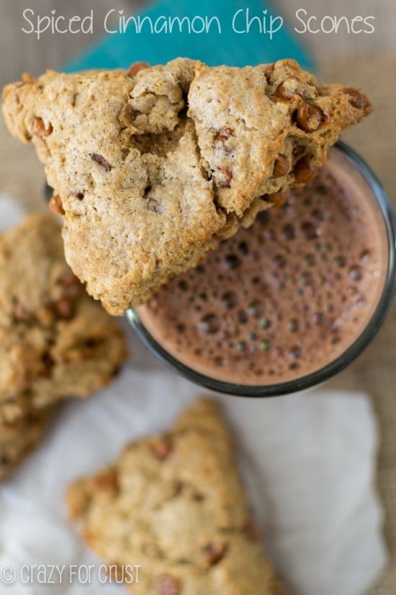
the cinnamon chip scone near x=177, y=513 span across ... 7 cm
